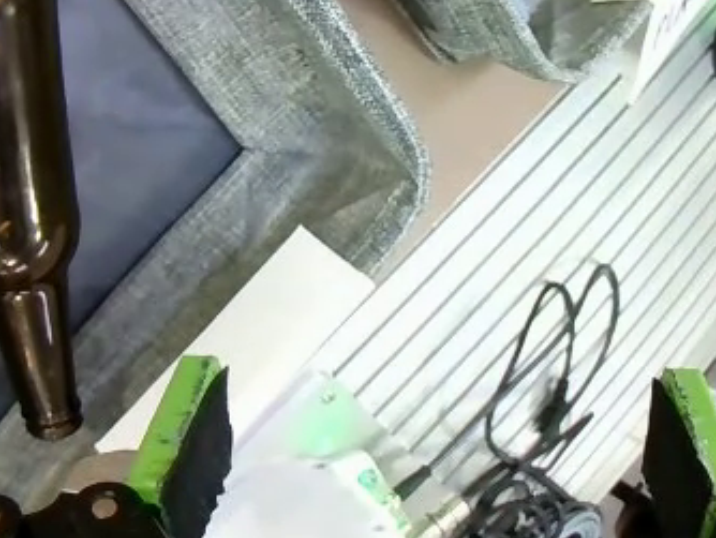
Depth-wise, of the spot at pixel (639, 292) and the spot at pixel (179, 292), the nearer is the spot at pixel (179, 292).
Looking at the spot at pixel (170, 284) and the spot at pixel (532, 243), the camera sits closer to the spot at pixel (170, 284).
The vector from the spot at pixel (179, 292) to the spot at pixel (170, 284) has a length of 0.2 inches.
The actual distance between the spot at pixel (532, 243) and the spot at pixel (204, 18) is close to 17.1 inches.
The spot at pixel (181, 472) is at a depth of 4.7 inches.
The camera's distance to the spot at pixel (459, 303) comes out to 25.7 inches.
From the lens, the spot at pixel (204, 18) is about 11.9 inches away.
